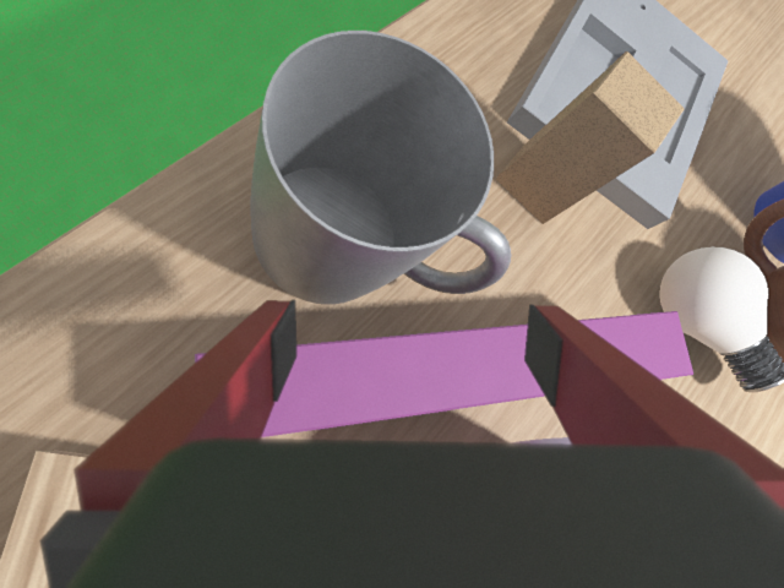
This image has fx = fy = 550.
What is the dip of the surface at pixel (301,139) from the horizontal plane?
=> 85 deg.
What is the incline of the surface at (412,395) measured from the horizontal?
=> 0 deg.
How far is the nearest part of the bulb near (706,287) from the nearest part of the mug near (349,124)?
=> 0.131 metres.
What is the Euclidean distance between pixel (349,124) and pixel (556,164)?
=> 0.109 metres.
